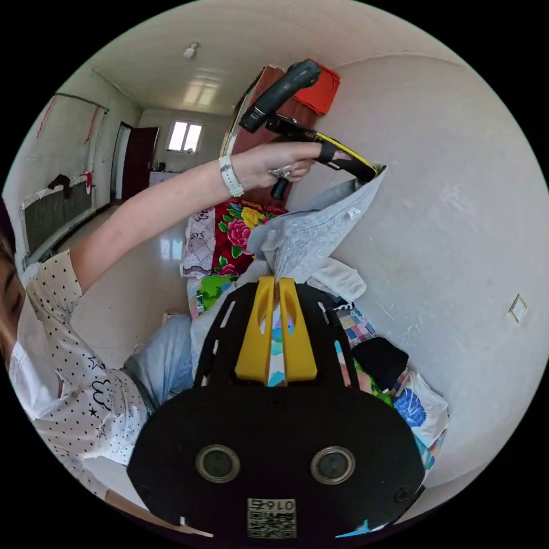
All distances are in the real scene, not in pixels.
Measure the straight-line distance from the spot at (316, 182) to the spot at (216, 287). Answer: 1.244 m
distance camera the spot at (210, 239) Answer: 0.853 m
I'd like the distance from the camera to the spot at (216, 287). Answer: 0.799 m
What's the distance to the spot at (229, 208) from the camera position? Answer: 1.000 m
Are the camera and the spot at (183, 157) separated by more than 5 m? Answer: nope
What's the camera depth reading for the spot at (287, 410)? Answer: 0.042 m
